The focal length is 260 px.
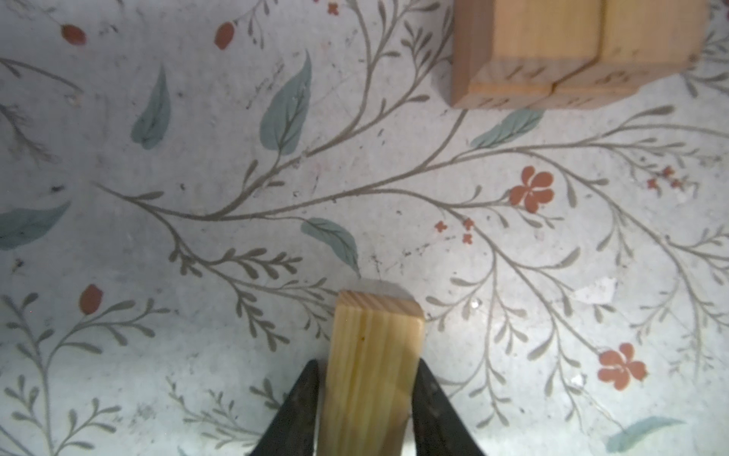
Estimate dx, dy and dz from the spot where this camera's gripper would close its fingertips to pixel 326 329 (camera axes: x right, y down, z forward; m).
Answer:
(-0.014, -0.015, 0.002)

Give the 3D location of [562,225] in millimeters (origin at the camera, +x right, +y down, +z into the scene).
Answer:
(71, -1, 93)

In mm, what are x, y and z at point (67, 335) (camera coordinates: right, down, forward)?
(-112, 38, 97)

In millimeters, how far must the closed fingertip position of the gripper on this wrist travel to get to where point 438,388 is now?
28

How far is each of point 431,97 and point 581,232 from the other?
71 mm

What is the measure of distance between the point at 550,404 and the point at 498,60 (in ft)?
0.384

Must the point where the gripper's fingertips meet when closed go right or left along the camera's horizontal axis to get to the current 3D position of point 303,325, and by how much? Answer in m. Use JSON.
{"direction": "left", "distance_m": 0.022}

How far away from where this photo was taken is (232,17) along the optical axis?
8.5 cm

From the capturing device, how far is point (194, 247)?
3.66 inches

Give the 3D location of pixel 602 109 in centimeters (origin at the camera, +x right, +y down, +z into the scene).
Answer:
(8.2, -3.8, 8.8)

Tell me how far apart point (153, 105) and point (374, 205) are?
0.082m

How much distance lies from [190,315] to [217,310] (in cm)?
1.0

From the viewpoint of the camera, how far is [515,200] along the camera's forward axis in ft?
0.300

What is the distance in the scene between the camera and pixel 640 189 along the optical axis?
0.091 meters

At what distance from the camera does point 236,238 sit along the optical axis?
9.3 cm

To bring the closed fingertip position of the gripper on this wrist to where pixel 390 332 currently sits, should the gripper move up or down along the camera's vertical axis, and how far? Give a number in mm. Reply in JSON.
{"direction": "up", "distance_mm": 20}

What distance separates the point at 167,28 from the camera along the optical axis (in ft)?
0.278

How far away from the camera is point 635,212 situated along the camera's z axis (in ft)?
0.303

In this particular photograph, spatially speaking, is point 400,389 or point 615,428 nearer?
point 400,389

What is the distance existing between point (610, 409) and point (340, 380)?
0.109m

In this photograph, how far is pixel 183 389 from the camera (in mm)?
99

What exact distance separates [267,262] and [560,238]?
4.21 inches

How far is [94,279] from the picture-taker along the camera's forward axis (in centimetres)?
9.4
